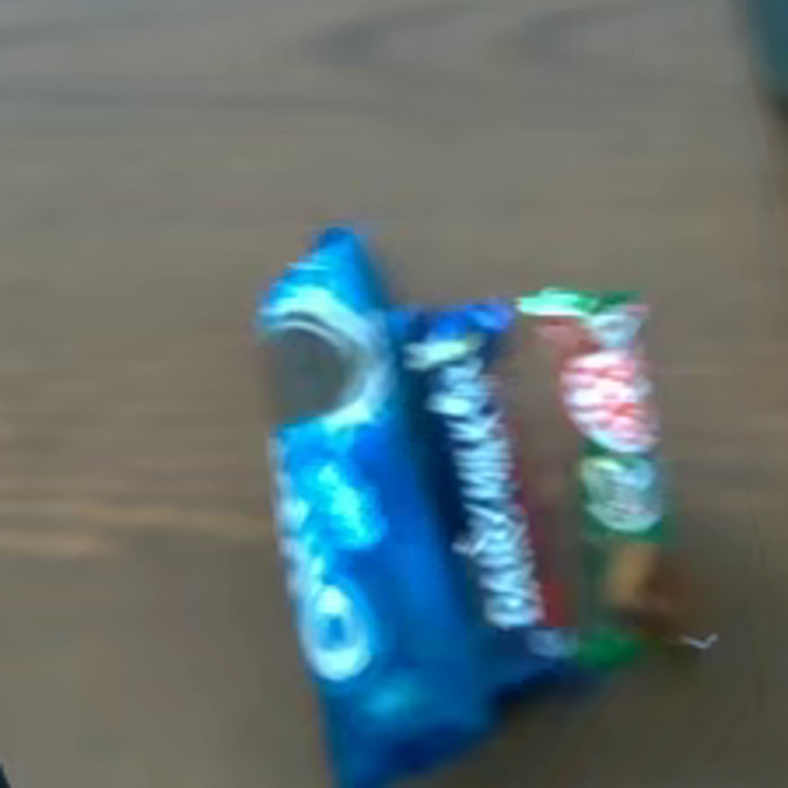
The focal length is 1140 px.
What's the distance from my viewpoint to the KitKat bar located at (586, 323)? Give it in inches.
15.4

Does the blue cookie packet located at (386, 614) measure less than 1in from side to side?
No.

